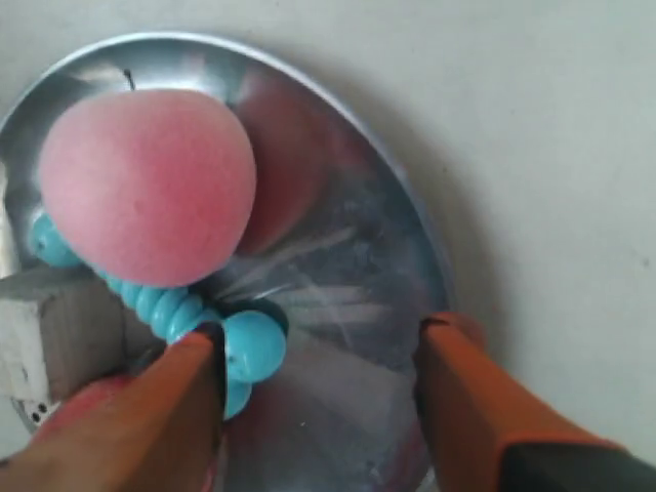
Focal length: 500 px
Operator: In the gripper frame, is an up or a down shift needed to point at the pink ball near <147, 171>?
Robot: up
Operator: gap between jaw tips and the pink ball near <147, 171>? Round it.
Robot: 0.09 m
